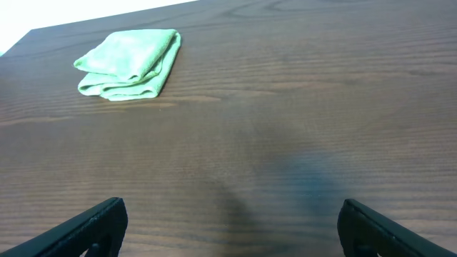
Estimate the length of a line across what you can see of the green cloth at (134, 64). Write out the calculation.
Actual size ≈ 14.7 cm
Edge pixels: (80, 69), (173, 61)
Size in pixels = √((173 − 80)² + (69 − 61)²) = 93 px
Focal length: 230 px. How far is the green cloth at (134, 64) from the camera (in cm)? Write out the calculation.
Depth = focal length × actual size / size in pixels = 230 × 14.7 / 93 = 36.4 cm
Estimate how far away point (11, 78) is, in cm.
44.4
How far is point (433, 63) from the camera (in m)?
0.29
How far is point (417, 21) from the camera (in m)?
0.35
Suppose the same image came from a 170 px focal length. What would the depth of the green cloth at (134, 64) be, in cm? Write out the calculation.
Depth = focal length × actual size / size in pixels = 170 × 14.7 / 93 = 26.9 cm
